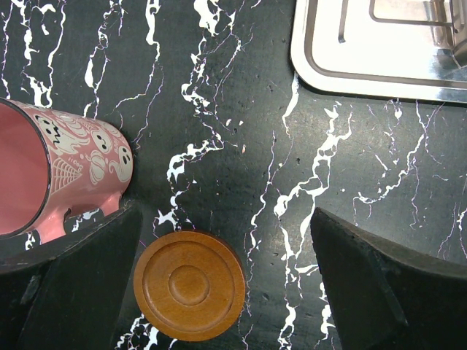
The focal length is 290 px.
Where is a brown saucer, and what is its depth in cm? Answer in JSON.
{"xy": [188, 284], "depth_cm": 27.6}
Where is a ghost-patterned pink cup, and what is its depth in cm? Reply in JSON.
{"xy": [67, 163], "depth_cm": 17.7}
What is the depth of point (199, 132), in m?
0.27
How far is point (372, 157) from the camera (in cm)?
25.5
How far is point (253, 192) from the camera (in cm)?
26.9
